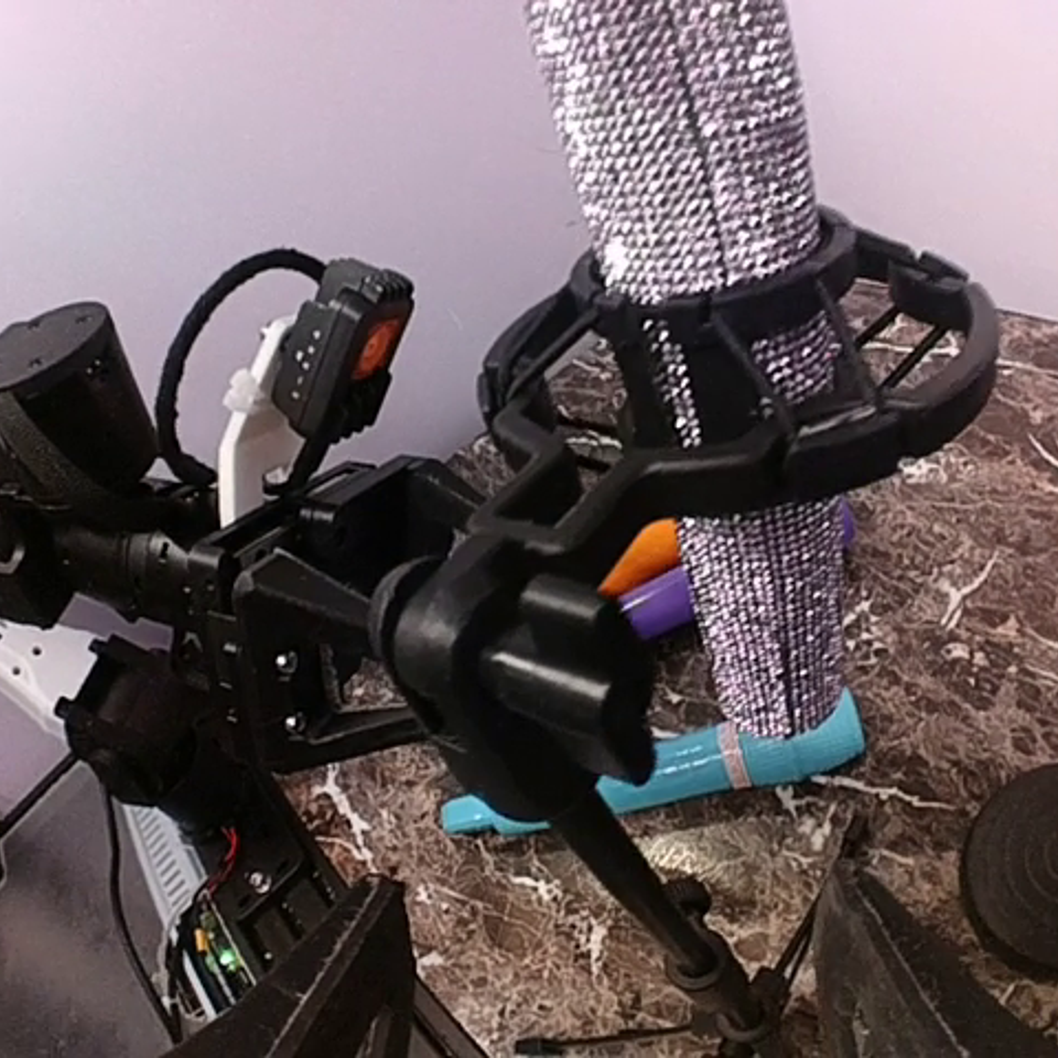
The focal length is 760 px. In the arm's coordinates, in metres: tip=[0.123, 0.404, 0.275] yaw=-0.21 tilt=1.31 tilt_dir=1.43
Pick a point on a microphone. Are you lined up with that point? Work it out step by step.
Microphone: pixel (673, 93)
Going straight down, the gripper lands: below the picture
Error right in the picture ≈ 0.031 m
Error up in the picture ≈ 0.078 m
Picture right, in the arm's axes = (cos(yaw), sin(yaw)) = (cos(-0.21), sin(-0.21)) = (0.978, -0.208)
Picture up, in the arm's axes = (-sin(yaw), cos(yaw)) = (0.208, 0.978)
Move = error right × picture right + error up × picture up = 0.031 × (0.978, -0.208) + 0.078 × (0.208, 0.978) = (0.047, 0.070) m
Goal = tip + move = (0.123, 0.404) + (0.047, 0.070) = (0.170, 0.474) m
Distance to move = √(0.047² + 0.070²) = 0.084 m
Lined up (within 0.02 m)? 0.084 ≥ 0.02, so no
